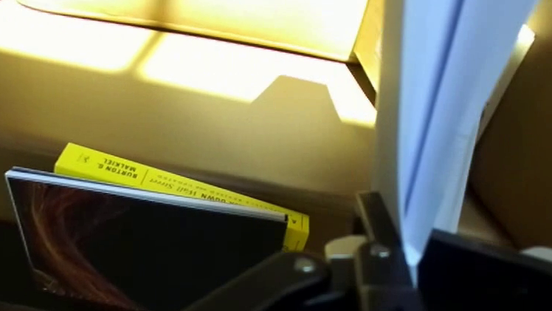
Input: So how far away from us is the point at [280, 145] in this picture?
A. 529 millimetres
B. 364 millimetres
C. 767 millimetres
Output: A
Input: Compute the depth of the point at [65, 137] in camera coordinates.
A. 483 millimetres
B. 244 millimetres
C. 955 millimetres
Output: A
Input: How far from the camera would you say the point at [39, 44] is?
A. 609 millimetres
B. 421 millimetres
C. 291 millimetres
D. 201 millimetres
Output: A
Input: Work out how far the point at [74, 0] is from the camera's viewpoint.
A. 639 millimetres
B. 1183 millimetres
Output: A
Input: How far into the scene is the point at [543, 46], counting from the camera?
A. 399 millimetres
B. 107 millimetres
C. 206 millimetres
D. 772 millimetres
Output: A
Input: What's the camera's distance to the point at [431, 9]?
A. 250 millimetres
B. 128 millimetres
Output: B
